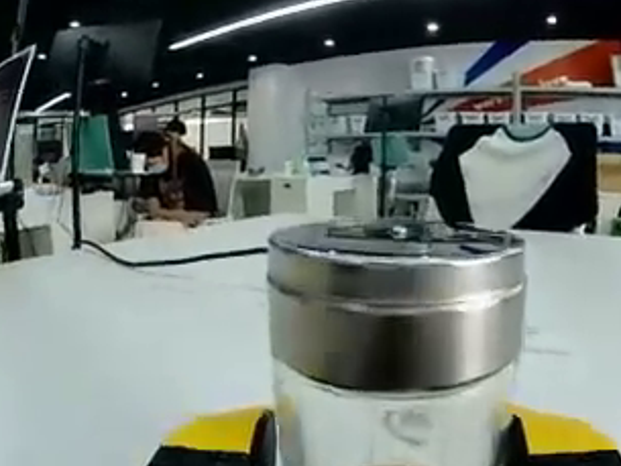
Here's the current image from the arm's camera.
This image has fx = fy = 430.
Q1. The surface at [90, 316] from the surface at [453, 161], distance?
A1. As the crow flies, the surface at [90, 316] to the surface at [453, 161] is 98.1 cm.

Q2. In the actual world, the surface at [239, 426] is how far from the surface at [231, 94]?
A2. The segment joining the surface at [239, 426] and the surface at [231, 94] has a length of 616.3 cm.

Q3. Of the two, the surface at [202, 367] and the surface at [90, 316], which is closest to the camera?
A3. Of the surface at [202, 367] and the surface at [90, 316], the one in front from the camera's view is the surface at [202, 367].

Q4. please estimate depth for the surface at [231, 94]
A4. The camera depth at the surface at [231, 94] is 582.0 cm.

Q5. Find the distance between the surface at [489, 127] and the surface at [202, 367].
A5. The straight-line distance between the surface at [489, 127] and the surface at [202, 367] is 102.2 cm.

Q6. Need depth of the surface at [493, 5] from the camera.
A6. Seen from the camera, the surface at [493, 5] lies at a depth of 423.8 cm.

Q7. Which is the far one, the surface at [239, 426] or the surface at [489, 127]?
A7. Given the surface at [239, 426] and the surface at [489, 127], the farther one from the lens is the surface at [489, 127].

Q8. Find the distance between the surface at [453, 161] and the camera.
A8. Relative to the camera, the surface at [453, 161] sits at a depth of 110.6 cm.

